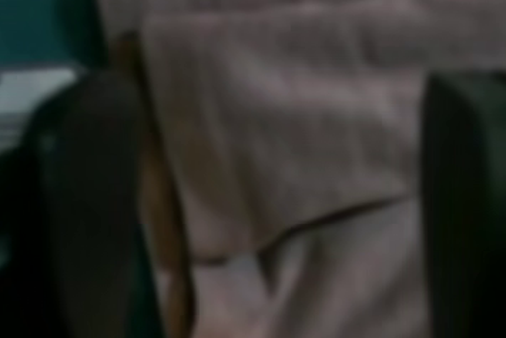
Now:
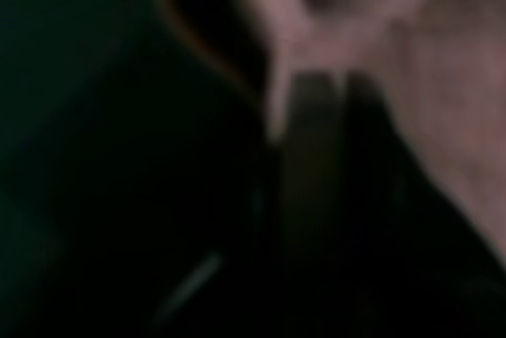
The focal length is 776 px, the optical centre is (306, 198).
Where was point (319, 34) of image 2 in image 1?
out of view
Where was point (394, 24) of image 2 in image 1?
out of view
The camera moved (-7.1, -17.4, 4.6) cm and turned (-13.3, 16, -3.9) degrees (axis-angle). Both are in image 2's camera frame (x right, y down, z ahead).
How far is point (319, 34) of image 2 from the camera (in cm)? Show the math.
Same point in image 1: out of view, so can't triangulate
Depth by eye ≈ 11.3 cm
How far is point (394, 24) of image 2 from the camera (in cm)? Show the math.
Same point in image 1: out of view, so can't triangulate
Depth by eye ≈ 11.7 cm
